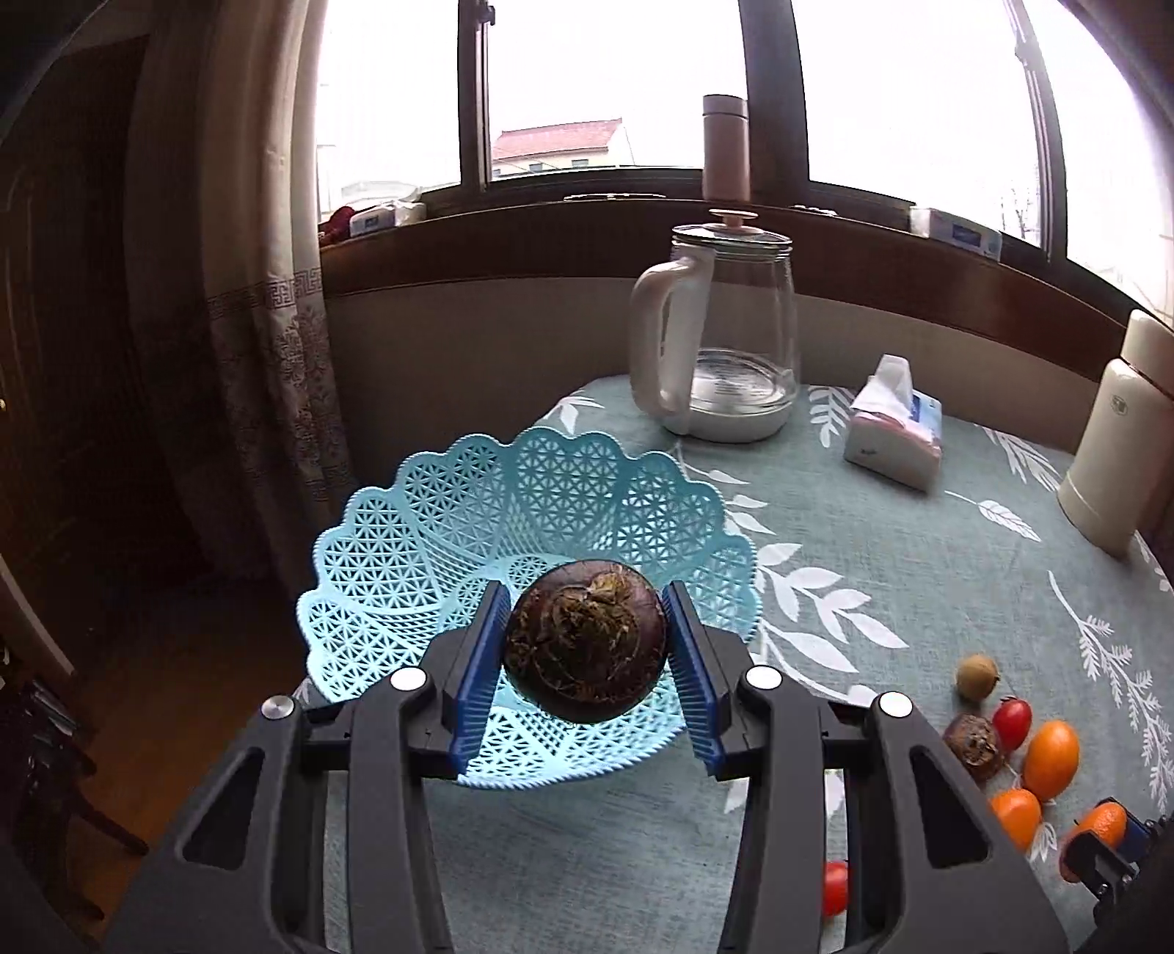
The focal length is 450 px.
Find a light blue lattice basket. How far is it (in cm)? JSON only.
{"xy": [412, 558], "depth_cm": 25.2}
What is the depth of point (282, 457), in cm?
86.9
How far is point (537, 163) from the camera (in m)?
0.678
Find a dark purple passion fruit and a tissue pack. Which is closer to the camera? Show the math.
Dark purple passion fruit: at (585, 639), depth ~ 9.6 cm
Tissue pack: at (892, 426), depth ~ 32.5 cm
Compare the depths: 9.6 < 32.5
Closer: dark purple passion fruit
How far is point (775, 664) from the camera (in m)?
0.209
